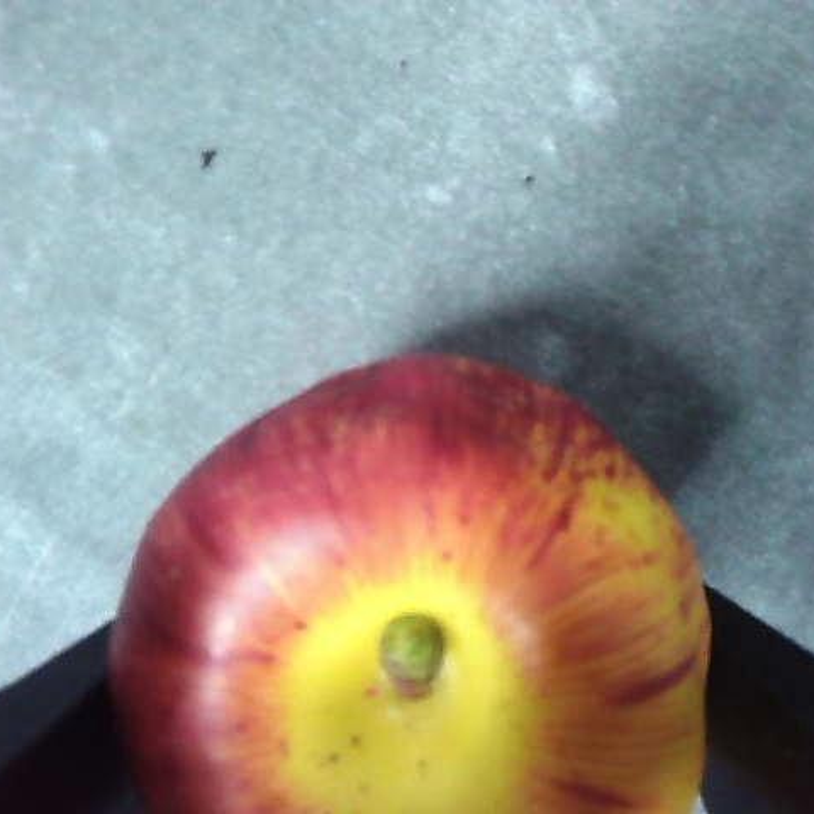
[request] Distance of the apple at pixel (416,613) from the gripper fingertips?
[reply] 4.9cm
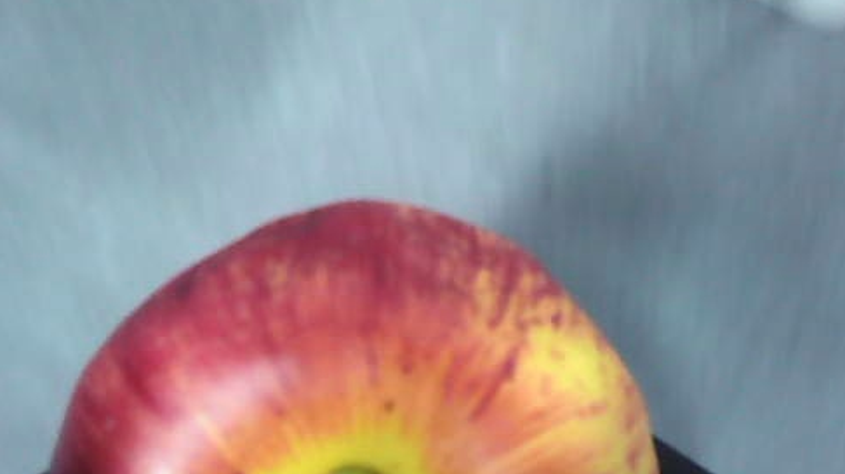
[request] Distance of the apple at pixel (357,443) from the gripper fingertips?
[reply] 5.1cm
